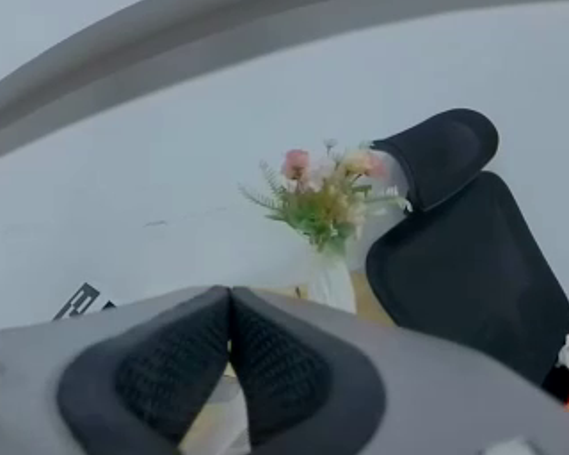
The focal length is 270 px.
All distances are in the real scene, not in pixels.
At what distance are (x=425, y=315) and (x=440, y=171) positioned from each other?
256mm

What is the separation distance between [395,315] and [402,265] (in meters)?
0.096

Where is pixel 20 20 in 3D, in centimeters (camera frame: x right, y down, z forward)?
(-69.4, -51.5, 34.9)

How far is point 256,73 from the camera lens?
57.4 centimetres

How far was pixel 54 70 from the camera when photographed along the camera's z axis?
0.484 metres

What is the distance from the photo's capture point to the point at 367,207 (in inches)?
15.13

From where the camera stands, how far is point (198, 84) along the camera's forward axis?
0.577 metres

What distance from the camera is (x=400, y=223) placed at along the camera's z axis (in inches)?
21.64

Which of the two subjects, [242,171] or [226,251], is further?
[226,251]

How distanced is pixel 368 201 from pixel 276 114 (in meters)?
0.351

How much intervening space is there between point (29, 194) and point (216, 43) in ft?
2.680

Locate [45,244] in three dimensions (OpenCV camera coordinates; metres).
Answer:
(-0.812, 0.109, 0.724)

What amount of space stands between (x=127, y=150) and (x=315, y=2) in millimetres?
643

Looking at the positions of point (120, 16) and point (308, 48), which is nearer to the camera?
point (120, 16)

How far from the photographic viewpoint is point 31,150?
620mm

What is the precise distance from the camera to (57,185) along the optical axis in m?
0.659

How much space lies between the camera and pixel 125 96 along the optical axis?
1.900 feet

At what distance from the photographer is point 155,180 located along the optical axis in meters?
0.656

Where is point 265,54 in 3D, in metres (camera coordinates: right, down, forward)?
(-0.032, -0.416, 0.559)

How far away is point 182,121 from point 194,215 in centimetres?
25.3

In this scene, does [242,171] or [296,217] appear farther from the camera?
[242,171]
